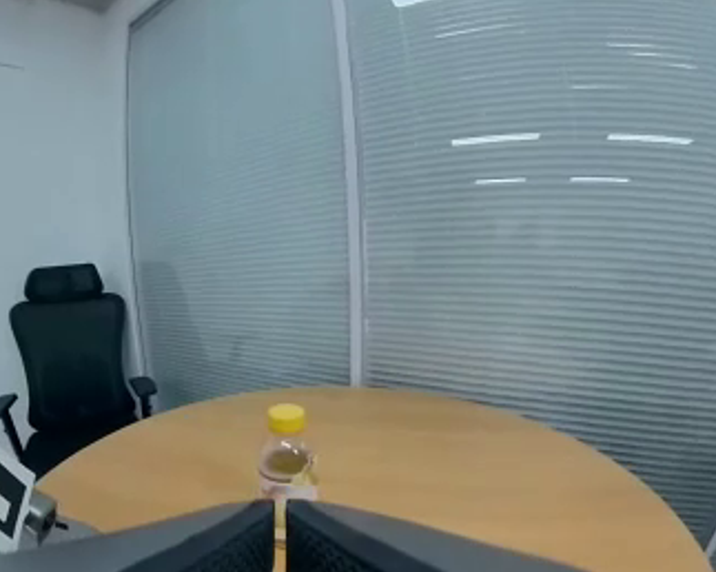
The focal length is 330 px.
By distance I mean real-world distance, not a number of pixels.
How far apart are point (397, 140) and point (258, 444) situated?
796mm

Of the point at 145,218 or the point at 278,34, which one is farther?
the point at 145,218

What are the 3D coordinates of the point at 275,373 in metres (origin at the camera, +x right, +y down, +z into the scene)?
(-0.265, 0.289, 1.053)

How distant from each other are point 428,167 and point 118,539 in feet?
2.98

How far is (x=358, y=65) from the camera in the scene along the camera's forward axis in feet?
2.91

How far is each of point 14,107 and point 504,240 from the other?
198.1 centimetres

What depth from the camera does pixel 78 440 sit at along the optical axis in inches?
36.63

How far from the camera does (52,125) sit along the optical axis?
1.11m

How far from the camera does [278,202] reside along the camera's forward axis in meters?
1.00

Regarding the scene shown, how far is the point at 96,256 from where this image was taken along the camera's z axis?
51.56 inches

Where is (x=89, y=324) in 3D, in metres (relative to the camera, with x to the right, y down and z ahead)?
(-1.142, 0.143, 1.138)

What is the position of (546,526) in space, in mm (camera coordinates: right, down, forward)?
(269, 304, 370)

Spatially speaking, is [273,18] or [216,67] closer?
[273,18]

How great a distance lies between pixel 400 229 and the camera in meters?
0.89

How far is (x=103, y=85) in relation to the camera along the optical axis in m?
1.30

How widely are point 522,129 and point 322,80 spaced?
55.4 centimetres

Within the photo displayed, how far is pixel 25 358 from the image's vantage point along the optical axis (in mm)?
930

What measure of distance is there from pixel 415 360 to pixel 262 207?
0.65 m

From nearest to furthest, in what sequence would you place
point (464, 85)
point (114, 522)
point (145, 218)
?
point (114, 522), point (464, 85), point (145, 218)

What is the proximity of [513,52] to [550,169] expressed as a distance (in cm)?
30.4

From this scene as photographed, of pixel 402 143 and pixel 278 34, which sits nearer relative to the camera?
pixel 402 143

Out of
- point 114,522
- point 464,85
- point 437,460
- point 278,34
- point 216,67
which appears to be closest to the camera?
point 114,522

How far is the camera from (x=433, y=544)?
6.6 centimetres
